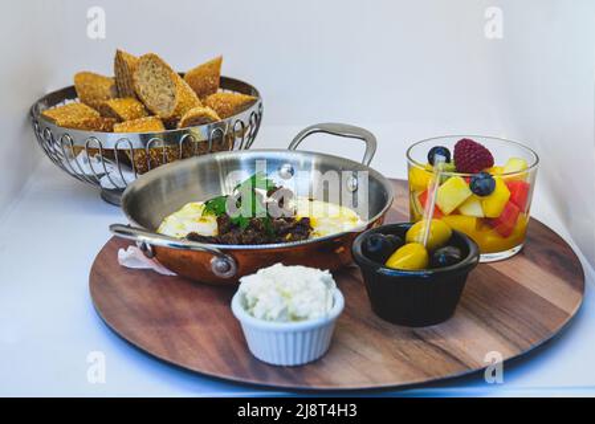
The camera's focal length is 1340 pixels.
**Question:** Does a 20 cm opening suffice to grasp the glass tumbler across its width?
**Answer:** Yep

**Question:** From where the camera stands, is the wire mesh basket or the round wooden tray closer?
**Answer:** The round wooden tray

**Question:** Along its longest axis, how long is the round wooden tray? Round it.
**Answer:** Roughly 32 cm

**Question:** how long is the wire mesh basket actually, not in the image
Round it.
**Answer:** Roughly 18 cm

